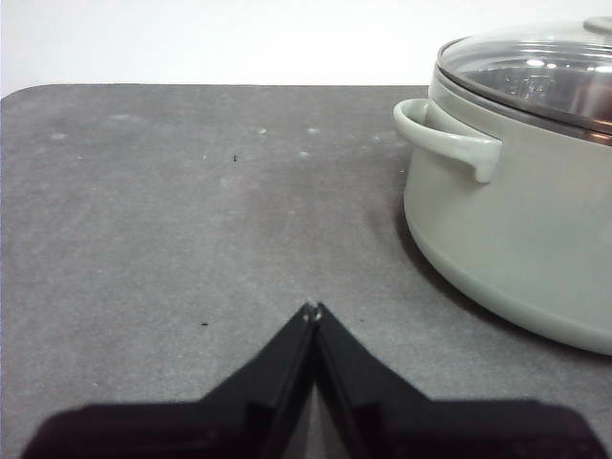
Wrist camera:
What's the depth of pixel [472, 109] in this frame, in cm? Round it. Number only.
24
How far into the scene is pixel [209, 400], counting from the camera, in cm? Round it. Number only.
8
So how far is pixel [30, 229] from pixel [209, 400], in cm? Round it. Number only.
35
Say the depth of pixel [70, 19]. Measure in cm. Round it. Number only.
64
